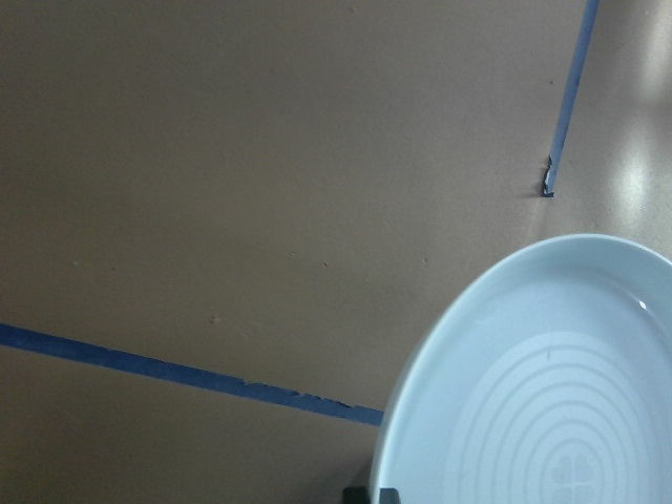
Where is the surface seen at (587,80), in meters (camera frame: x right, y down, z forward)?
(0.190, -0.136, 0.372)

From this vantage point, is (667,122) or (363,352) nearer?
(363,352)

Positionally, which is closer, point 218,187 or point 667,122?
point 218,187

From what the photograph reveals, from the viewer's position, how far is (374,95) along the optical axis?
308mm

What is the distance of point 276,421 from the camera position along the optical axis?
28.4 centimetres

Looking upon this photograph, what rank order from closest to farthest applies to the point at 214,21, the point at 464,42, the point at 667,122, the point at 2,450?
1. the point at 2,450
2. the point at 214,21
3. the point at 464,42
4. the point at 667,122

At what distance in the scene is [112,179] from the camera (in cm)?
25.4

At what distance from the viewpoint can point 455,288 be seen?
0.327 meters

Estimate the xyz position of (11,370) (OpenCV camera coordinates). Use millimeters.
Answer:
(-157, 53, 238)

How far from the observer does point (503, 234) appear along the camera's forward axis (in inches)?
13.49

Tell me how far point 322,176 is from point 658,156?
0.290 metres

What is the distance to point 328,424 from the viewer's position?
0.296 m

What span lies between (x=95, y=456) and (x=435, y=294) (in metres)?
0.215

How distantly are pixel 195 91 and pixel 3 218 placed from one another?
0.115 metres

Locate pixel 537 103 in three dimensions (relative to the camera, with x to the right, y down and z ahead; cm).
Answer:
(14.4, -11.3, 35.5)

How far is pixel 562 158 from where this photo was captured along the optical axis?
14.27 inches

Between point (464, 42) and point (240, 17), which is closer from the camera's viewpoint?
point (240, 17)

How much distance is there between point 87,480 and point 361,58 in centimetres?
28.1

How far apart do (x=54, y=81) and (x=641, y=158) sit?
0.409 metres

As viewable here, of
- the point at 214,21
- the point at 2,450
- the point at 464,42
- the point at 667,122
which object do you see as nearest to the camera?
the point at 2,450

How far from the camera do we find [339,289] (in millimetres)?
299

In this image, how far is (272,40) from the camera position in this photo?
0.933 ft

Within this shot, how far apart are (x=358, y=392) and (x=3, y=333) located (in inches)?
7.52
